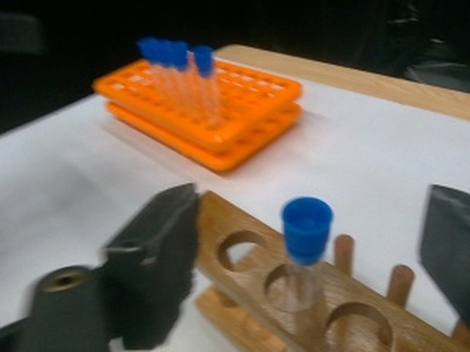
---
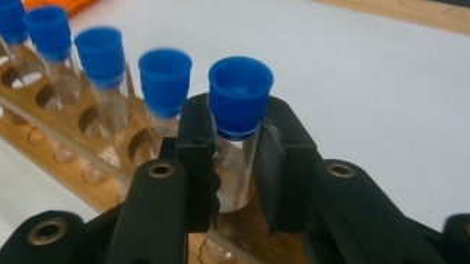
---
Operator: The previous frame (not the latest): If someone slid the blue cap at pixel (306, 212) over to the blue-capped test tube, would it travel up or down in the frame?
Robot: up
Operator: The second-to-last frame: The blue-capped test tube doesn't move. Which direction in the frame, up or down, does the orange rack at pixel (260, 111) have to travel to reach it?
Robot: up
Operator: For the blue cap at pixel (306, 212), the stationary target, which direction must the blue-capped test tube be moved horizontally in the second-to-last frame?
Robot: right
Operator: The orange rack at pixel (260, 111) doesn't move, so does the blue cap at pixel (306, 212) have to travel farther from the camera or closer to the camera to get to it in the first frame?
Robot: farther
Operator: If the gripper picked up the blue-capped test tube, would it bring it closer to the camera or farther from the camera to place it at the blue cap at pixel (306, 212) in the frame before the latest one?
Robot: closer
